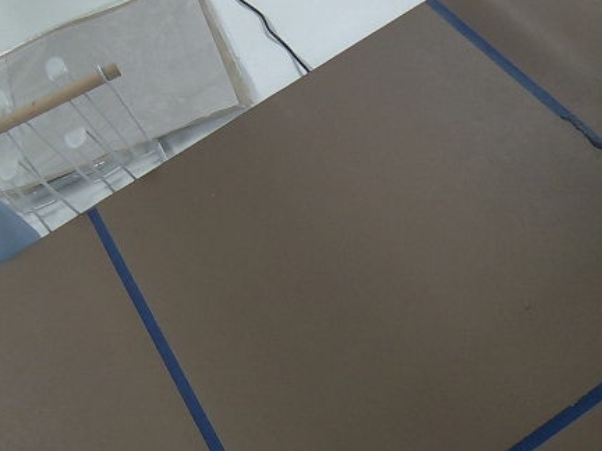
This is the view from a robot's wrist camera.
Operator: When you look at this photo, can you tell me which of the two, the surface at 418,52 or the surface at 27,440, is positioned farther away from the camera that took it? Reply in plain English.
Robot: Of the surface at 418,52 and the surface at 27,440, the more remote from the camera is the surface at 418,52.
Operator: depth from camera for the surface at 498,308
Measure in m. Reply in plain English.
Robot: Looking through the camera, the surface at 498,308 is about 0.499 m away.
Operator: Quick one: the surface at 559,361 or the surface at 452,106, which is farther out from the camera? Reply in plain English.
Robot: Between the surface at 452,106 and the surface at 559,361, the one lying at greater depth is the surface at 452,106.
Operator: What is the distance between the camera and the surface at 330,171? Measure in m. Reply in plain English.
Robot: The camera sees the surface at 330,171 at a depth of 0.598 m.
